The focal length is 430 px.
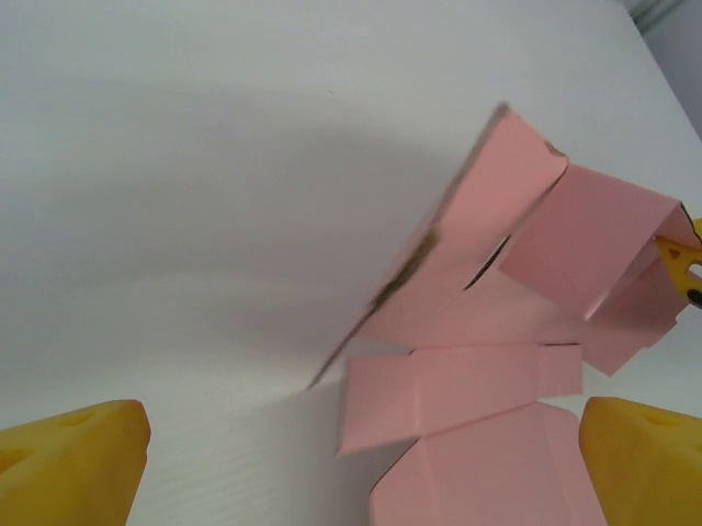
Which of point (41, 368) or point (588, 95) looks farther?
point (588, 95)

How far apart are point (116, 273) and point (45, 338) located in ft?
0.135

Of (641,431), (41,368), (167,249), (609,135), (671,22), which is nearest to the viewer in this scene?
(641,431)

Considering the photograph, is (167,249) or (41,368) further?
(167,249)

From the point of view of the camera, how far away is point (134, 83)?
0.831ft

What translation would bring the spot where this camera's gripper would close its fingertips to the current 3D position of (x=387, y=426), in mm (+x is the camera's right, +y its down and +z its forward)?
(14, 32, 80)

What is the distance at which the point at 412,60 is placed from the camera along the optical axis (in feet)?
1.235

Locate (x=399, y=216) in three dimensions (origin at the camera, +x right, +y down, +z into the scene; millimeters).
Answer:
(37, -33, 305)

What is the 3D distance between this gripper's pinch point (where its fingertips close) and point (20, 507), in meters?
0.058

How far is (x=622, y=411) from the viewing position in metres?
0.080

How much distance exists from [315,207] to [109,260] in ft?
0.400

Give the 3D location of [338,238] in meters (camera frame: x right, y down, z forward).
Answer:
(-0.006, -0.016, 0.276)

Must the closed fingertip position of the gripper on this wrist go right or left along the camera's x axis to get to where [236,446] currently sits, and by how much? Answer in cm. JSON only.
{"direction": "left", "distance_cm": 5.5}

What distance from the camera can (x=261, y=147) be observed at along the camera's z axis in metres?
0.275

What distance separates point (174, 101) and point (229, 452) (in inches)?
8.00

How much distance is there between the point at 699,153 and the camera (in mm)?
566

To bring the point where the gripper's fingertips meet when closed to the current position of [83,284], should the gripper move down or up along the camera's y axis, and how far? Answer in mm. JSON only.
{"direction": "up", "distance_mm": 24}

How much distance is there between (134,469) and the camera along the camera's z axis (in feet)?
0.295

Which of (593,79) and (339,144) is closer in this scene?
(339,144)

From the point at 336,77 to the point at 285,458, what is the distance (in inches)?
10.48

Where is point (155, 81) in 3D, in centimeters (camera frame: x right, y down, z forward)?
(-11.7, -11.0, 26.0)

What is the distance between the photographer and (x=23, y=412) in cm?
17.7

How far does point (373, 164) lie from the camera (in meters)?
0.311

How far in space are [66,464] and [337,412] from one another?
176 millimetres

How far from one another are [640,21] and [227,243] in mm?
807

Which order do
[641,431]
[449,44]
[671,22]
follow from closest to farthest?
[641,431] < [449,44] < [671,22]

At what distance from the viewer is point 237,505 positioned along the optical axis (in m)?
0.198
